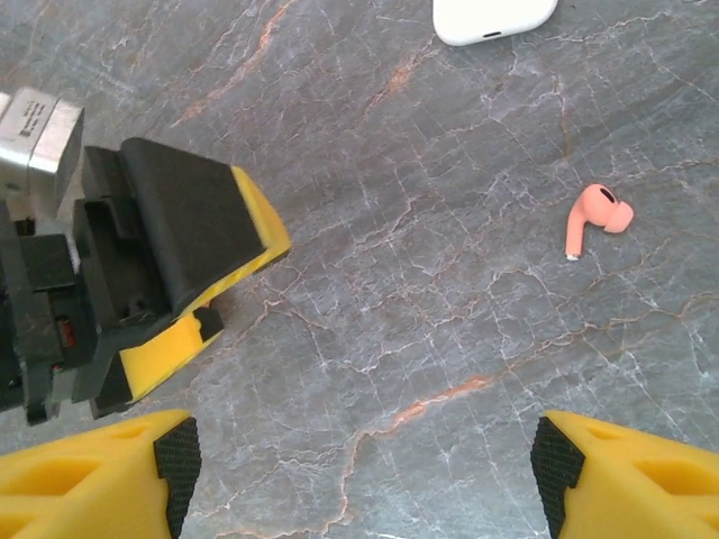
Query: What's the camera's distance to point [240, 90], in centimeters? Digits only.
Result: 30.1
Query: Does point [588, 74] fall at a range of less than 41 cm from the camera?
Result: yes
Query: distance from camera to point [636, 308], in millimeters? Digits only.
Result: 179
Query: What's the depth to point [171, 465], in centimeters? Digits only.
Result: 8.2
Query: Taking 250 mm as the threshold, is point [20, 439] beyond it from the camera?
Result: yes
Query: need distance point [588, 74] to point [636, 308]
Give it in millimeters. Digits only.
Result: 107
